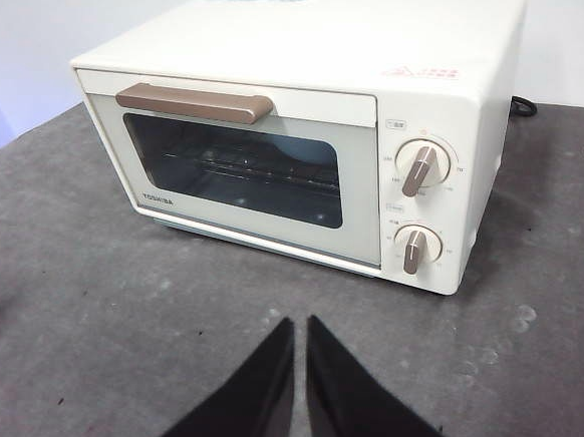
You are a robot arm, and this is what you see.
Seen from the camera, of the spot at (x=4, y=389) and the spot at (x=139, y=275) the further one is the spot at (x=139, y=275).
The range from the camera to the cream-white Toshiba toaster oven located at (x=321, y=73) is 31.1 cm.
The spot at (x=141, y=217) sits 56.1 cm from the camera.
Checking the spot at (x=398, y=237) against the spot at (x=60, y=331), the farther from the camera turns out to be the spot at (x=60, y=331).
As far as I can tell, the spot at (x=51, y=179) is 66.4 cm from the camera.
